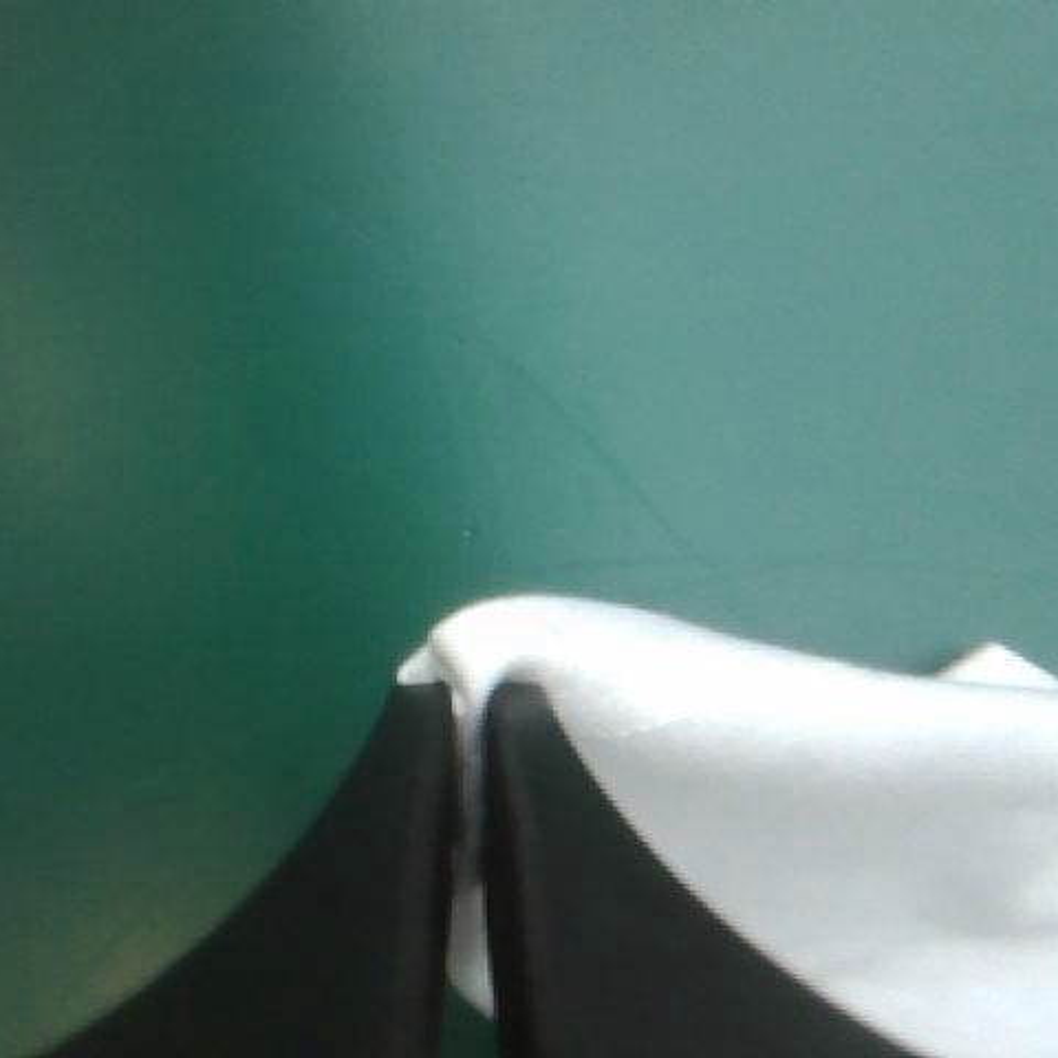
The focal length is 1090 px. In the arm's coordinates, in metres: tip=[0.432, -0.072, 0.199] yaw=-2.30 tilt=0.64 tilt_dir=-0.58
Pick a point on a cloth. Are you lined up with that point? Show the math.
Cloth: at (948, 847)
Going straight down, the gripper lands at: (539, 764)
Offset right in the picture ≈ 0.078 m
Offset up in the picture ≈ -0.017 m
Picture right, in the arm's axes = (cos(yaw), sin(yaw)) = (cos(-2.30), sin(-2.30)) = (-0.666, -0.746)
Picture up, in the arm's axes = (-sin(yaw), cos(yaw)) = (0.746, -0.666)
Move = offset right × picture right + offset up × picture up = 0.078 × (-0.666, -0.746) + (-0.017) × (0.746, -0.666) = (-0.065, -0.047) m
New position = tip + move = (0.432, -0.072) + (-0.065, -0.047) = (0.367, -0.119) m
Length of the move = √((-0.065)² + (-0.047)²) = 0.080 m
Lined up (within 0.02 m)? 0.080 ≥ 0.02, so no
